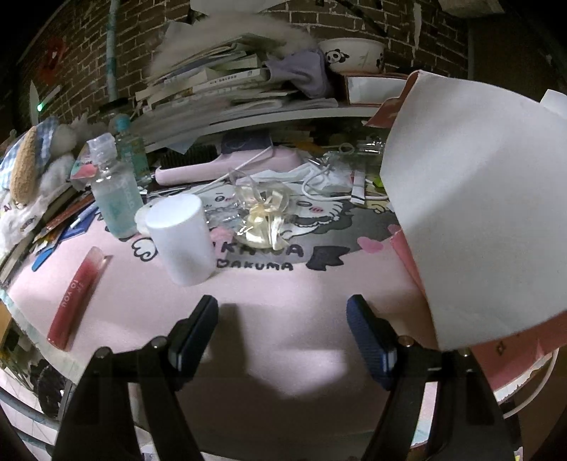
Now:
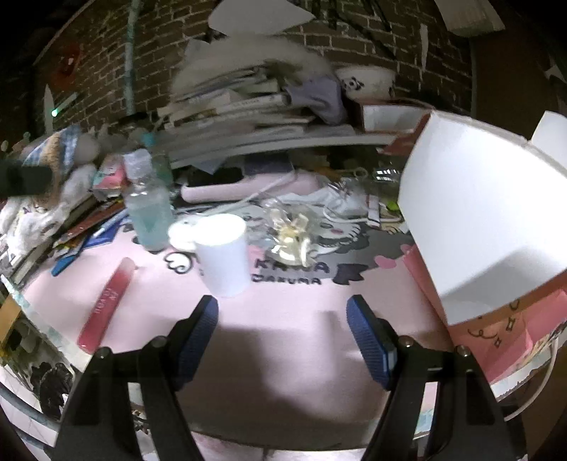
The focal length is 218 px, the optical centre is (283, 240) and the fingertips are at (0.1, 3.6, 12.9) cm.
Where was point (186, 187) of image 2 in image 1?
[159, 169]
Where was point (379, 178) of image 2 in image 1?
[364, 152]
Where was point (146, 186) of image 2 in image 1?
[110, 171]
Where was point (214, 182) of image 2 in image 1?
[188, 163]
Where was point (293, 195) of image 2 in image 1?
[270, 172]
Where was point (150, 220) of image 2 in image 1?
[116, 206]
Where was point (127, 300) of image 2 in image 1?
[95, 291]
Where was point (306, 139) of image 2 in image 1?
[285, 112]
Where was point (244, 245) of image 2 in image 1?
[204, 226]
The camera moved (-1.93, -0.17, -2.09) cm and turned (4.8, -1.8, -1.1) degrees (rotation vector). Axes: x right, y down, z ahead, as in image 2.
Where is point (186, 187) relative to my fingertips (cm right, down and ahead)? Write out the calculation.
Same point in image 1: (159, 169)
Lens distortion: too large to triangulate
Depth ≈ 28.4 cm
Right of the camera ≈ -13.9 cm
Down from the camera ≈ -7.6 cm
From the fingertips = (right, down, depth) - fingertips = (-13.9, -7.6, 28.4) - (0.1, 3.6, 12.9) = (-14.0, -11.2, 15.5) cm
Between the fingers? no
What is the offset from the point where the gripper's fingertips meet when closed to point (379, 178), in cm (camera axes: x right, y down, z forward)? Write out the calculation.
Same point in image 1: (364, 152)
Lens distortion: too large to triangulate
Depth ≈ 21.1 cm
Right of the camera ≈ 10.3 cm
Down from the camera ≈ -6.7 cm
From the fingertips = (right, down, depth) - fingertips = (10.3, -6.7, 21.1) - (0.1, 3.6, 12.9) = (10.2, -10.3, 8.2) cm
Between the fingers? no
